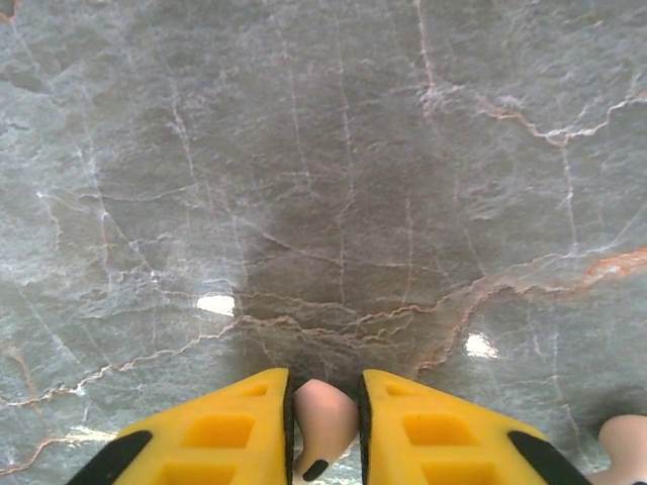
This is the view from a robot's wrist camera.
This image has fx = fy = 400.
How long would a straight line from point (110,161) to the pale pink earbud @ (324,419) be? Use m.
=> about 0.073 m
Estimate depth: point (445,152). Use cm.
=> about 7.8 cm
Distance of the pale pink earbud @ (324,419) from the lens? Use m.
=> about 0.087 m
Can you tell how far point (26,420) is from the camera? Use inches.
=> about 4.0 in
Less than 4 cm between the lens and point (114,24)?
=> nope
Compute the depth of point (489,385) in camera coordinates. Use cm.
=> about 9.0 cm
